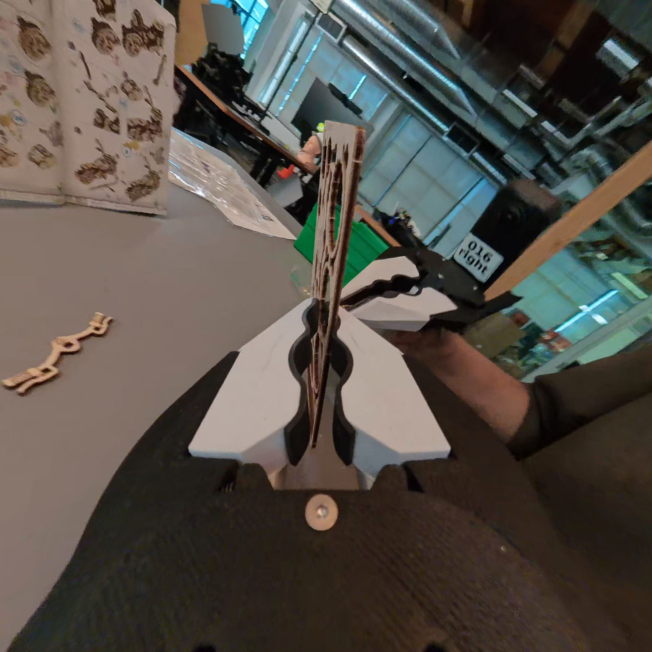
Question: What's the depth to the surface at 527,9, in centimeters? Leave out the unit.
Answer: 279.7

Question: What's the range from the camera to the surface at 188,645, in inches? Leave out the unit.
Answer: 1.4

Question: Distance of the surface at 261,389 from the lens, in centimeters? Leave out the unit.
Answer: 8.0

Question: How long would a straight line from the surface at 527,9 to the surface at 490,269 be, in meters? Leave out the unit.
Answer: 4.510

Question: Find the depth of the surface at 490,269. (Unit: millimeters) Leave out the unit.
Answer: 241

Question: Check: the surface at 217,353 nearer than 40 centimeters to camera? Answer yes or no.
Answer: yes

